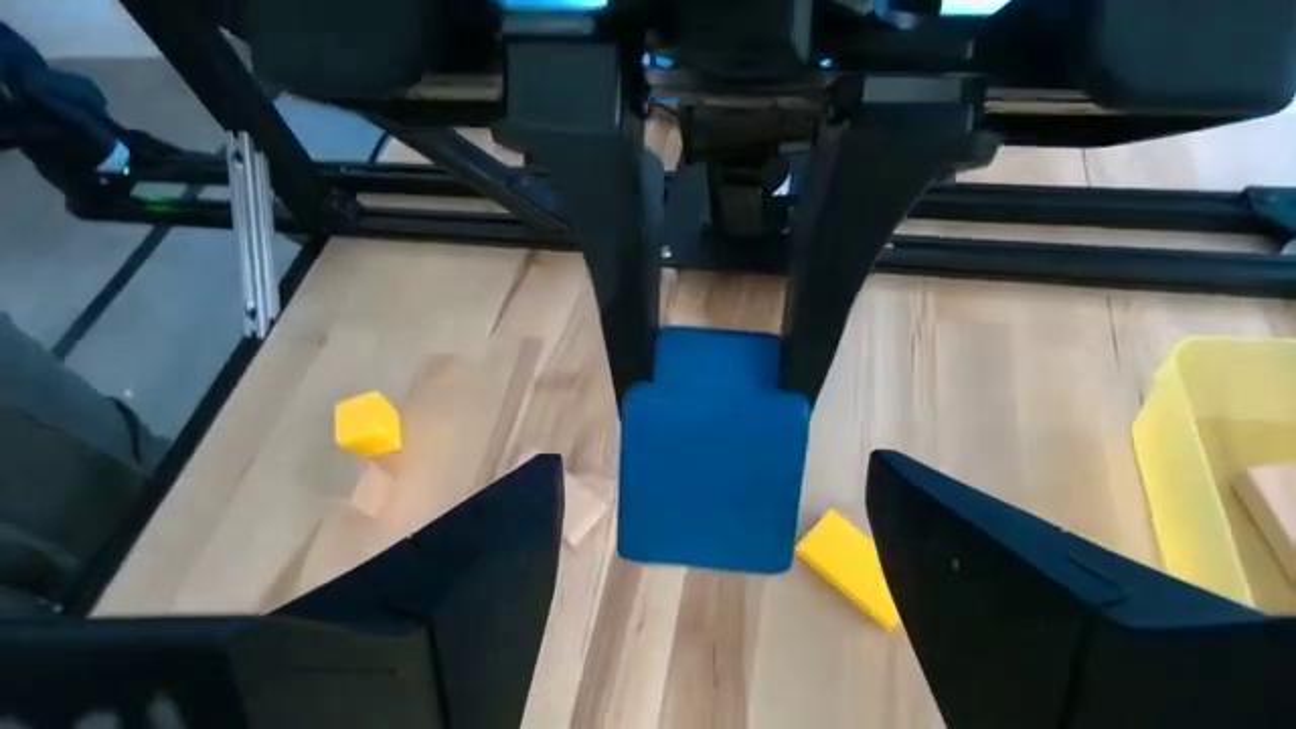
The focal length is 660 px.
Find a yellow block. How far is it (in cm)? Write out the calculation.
Pixel: (367, 418)
Edge pixels: (335, 424), (399, 424)
Apparent span = 399 - 335 = 64 px
Real span ≈ 3.9 cm
Depth = focal length · real span / apparent span = 660 · 3.9 / 64 = 40.2 cm
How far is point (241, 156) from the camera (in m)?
0.493
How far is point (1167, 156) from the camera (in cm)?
47.5
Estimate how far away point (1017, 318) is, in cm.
43.0
